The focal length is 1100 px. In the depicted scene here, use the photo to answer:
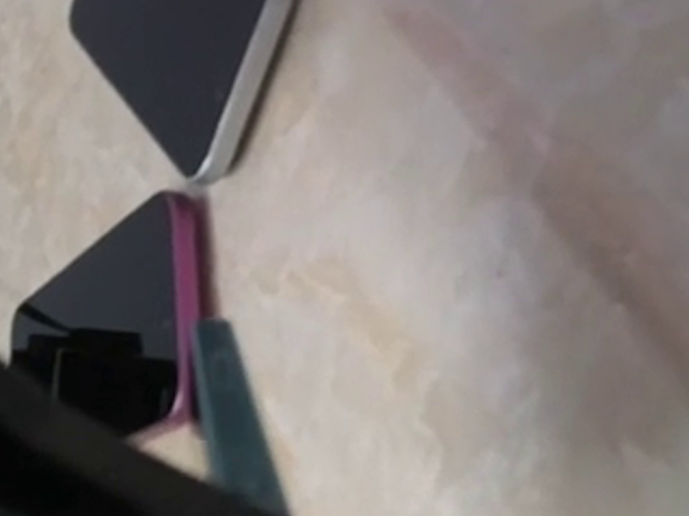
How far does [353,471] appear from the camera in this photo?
0.848 feet

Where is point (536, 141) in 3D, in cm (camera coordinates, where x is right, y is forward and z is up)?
(3.9, 22.1, 2.4)

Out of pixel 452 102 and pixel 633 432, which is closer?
pixel 633 432

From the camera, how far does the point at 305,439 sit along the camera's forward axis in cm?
27.6

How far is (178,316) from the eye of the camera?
31.2cm

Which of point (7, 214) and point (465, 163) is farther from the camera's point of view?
point (7, 214)

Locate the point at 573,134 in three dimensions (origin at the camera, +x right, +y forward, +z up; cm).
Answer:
(4.5, 21.3, 2.4)

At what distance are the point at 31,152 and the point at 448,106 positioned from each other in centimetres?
26.1

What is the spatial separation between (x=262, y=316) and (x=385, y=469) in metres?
0.066

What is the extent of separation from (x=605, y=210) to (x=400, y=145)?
0.213 ft

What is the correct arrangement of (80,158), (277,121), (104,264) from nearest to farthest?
(277,121) → (104,264) → (80,158)

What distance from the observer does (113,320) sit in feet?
1.151

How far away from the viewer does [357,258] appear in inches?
10.46

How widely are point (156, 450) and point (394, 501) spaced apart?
114 millimetres

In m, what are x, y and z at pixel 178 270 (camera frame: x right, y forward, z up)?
(-0.048, 0.315, -0.004)

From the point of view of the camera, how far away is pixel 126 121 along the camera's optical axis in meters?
0.380

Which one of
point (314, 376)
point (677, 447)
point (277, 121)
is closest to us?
point (677, 447)

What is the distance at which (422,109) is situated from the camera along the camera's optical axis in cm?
25.1

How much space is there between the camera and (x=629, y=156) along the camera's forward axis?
201mm

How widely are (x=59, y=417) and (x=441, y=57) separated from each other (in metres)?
0.168

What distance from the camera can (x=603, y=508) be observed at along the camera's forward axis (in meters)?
0.198

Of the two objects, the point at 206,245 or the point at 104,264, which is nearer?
the point at 206,245

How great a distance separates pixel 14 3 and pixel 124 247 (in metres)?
0.208
